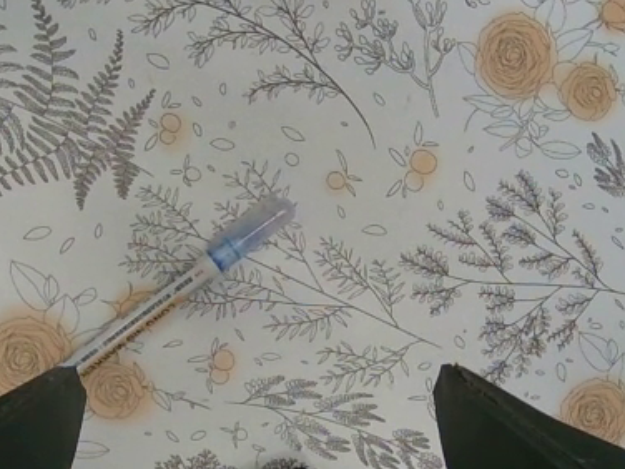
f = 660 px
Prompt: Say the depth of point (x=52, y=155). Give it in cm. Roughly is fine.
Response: roughly 28 centimeters

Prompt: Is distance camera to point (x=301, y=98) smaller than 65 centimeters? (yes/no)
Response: yes

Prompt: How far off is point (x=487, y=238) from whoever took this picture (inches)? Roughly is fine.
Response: roughly 13 inches

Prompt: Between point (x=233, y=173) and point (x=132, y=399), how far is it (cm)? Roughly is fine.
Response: roughly 11 centimeters

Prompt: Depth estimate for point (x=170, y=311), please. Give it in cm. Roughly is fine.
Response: roughly 29 centimeters

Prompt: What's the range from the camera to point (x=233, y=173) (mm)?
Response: roughly 296 millimeters

